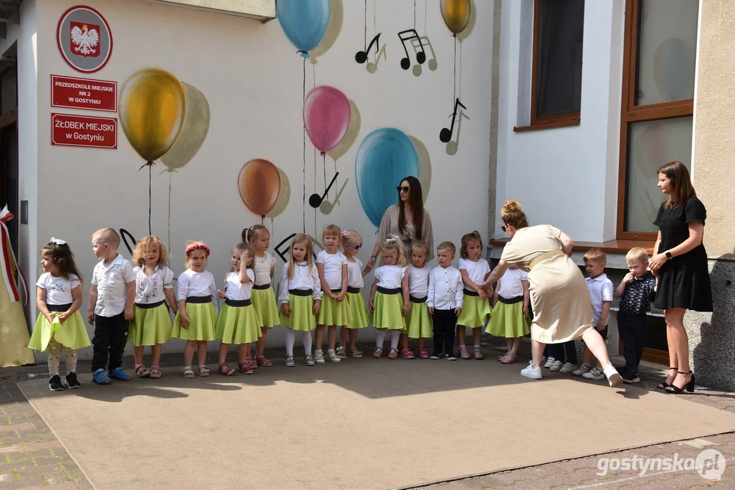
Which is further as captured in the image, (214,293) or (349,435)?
(214,293)

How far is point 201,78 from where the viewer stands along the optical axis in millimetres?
7086

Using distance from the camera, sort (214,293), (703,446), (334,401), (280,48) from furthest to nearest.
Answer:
(280,48)
(214,293)
(334,401)
(703,446)

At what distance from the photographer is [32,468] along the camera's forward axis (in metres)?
3.85

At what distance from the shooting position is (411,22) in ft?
27.5

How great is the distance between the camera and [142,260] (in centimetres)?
608

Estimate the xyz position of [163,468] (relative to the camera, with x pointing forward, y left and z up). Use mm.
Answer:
(3885, 1124, -1235)

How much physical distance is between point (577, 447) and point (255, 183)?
433 centimetres

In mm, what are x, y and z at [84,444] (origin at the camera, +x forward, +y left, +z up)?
(4238, 1707, -1204)

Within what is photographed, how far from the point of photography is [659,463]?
4148 mm

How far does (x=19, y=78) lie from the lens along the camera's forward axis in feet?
22.5

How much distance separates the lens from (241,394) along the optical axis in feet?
18.0

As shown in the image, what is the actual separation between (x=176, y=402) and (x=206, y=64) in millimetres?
3554

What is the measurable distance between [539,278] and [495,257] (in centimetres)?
276

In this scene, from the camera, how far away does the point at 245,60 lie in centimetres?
731

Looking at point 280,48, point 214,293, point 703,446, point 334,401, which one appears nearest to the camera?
point 703,446

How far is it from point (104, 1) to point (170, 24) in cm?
63

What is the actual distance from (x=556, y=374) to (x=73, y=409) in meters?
4.10

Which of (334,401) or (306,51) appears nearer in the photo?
(334,401)

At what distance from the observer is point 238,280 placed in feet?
20.4

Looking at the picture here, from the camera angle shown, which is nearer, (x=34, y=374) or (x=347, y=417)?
(x=347, y=417)

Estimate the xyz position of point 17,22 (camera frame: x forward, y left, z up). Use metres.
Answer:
(6.91, 3.44, 2.18)

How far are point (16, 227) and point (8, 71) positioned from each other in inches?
68.7
